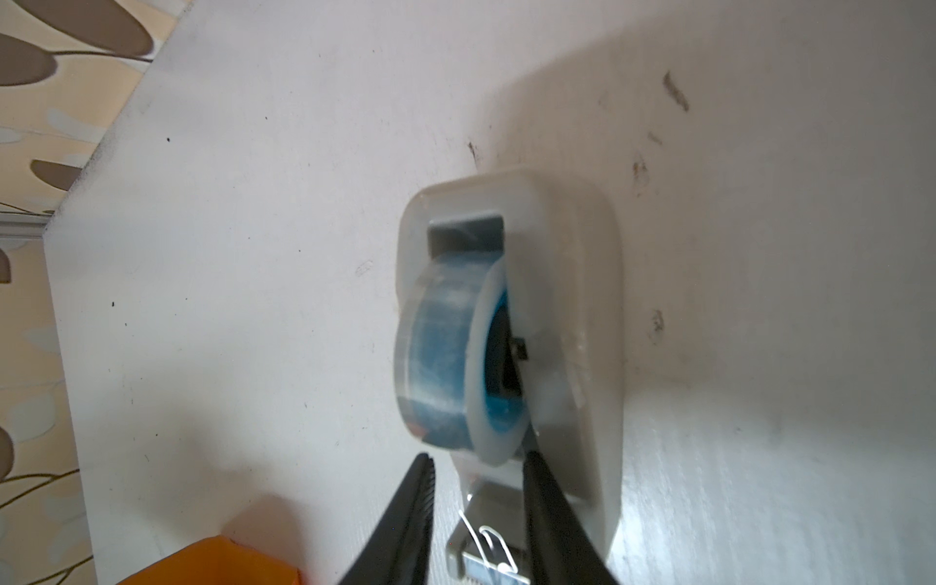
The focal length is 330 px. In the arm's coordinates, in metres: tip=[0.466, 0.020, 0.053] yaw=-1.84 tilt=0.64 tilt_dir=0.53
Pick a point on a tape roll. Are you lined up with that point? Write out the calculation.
Tape roll: at (440, 355)
Going straight down, the gripper lands at: (524, 415)
Gap right in the image ≈ 0.005 m, ignoring height (the point only appears left of the landing spot because of the viewpoint)
Gap up in the image ≈ 0.038 m
Image right, in the arm's axes = (cos(yaw), sin(yaw)) = (cos(-1.84), sin(-1.84)) = (-0.266, -0.964)
Image up, in the arm's axes = (-sin(yaw), cos(yaw)) = (0.964, -0.266)
Move = gap right * image right + gap up * image up = 0.005 * (-0.266, -0.964) + 0.038 * (0.964, -0.266) = (0.035, -0.015) m
Goal = tip + move = (0.466, 0.020) + (0.035, -0.015) = (0.501, 0.005) m
Distance to move = sqrt(0.035^2 + (-0.015)^2) = 0.038 m
Lined up (within 0.02 m)? 0.038 >= 0.02, so no
